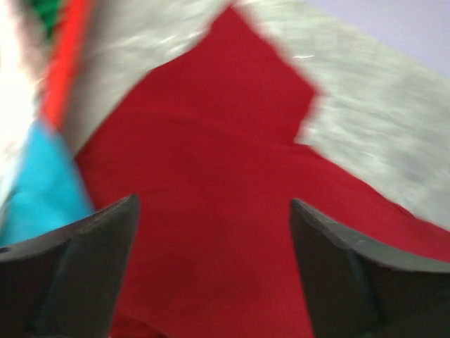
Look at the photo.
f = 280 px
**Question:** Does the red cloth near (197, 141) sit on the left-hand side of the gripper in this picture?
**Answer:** Yes.

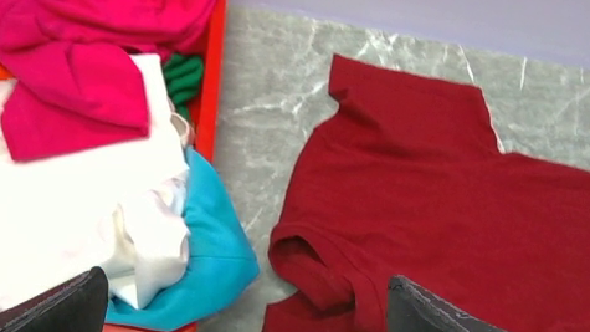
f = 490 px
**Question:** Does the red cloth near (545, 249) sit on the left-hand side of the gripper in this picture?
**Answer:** No.

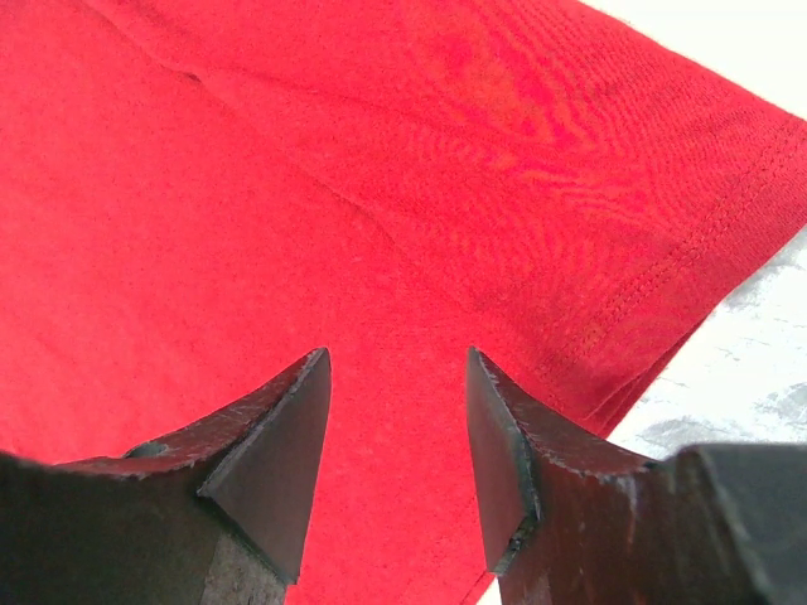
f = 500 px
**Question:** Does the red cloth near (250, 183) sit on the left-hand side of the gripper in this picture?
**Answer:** Yes.

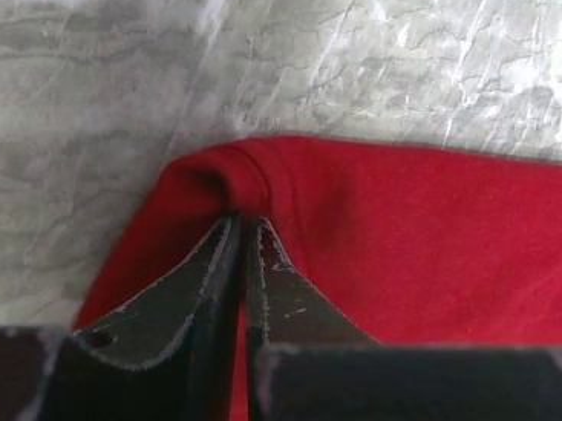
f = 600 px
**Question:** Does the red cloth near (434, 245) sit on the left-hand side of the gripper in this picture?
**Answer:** No.

